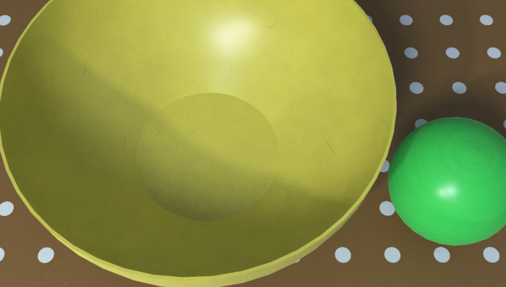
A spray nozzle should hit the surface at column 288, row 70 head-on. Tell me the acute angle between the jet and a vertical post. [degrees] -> ~39 deg
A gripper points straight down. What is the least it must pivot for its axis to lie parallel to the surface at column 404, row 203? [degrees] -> ~12 deg
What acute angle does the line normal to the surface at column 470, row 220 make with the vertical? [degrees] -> ~61 deg
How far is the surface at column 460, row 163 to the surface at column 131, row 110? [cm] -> ~16 centimeters
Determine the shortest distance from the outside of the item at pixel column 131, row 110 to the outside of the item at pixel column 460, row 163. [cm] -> ~1 centimeter
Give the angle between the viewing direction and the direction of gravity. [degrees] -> ~28 deg
